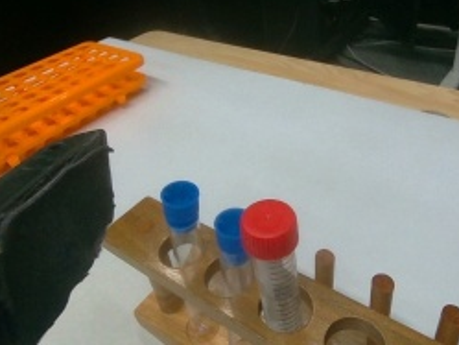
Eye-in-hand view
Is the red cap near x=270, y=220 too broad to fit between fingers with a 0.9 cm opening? Yes
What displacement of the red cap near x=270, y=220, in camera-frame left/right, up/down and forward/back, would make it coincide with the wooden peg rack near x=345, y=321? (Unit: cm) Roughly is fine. 3 cm right, 4 cm down and 2 cm forward
